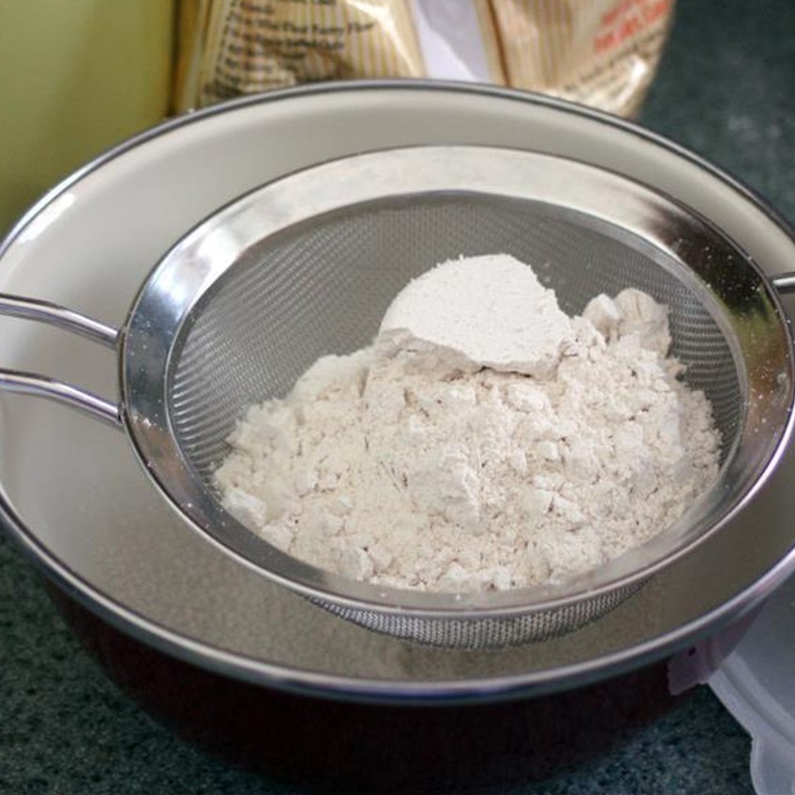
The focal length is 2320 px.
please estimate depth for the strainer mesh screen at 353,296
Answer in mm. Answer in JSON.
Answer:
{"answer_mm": 744}
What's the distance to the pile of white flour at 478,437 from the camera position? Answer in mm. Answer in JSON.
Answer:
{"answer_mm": 651}
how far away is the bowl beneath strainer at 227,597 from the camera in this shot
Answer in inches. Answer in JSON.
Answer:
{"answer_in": 26.9}
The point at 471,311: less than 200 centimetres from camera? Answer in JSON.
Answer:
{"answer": true}
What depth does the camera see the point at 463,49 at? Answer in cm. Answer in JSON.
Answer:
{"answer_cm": 80.0}
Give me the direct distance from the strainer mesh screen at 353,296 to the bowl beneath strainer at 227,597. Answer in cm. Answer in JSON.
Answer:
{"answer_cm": 11.2}
